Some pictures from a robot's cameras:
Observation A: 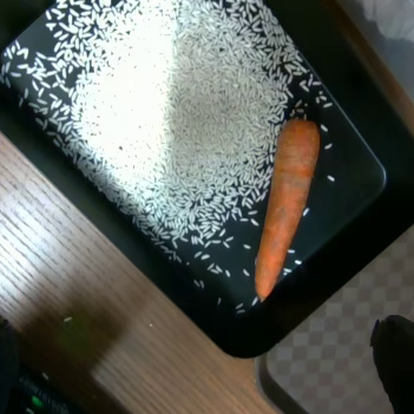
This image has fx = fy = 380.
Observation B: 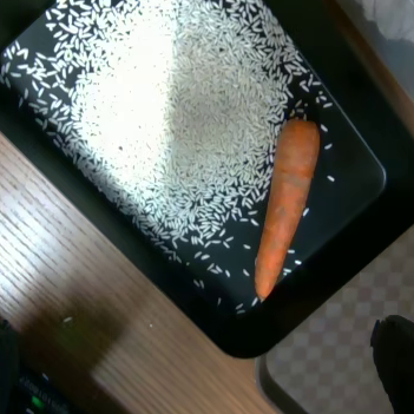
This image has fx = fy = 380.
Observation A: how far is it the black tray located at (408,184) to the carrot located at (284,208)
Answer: roughly 9.5 centimetres
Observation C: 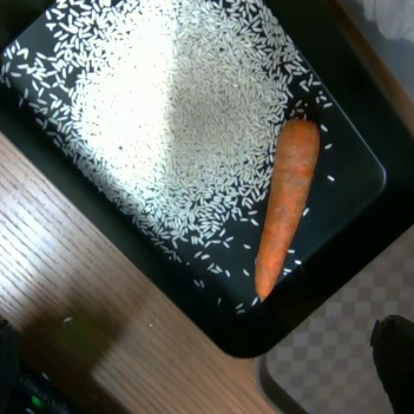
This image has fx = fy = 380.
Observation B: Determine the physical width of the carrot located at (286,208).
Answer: roughly 2.5 centimetres
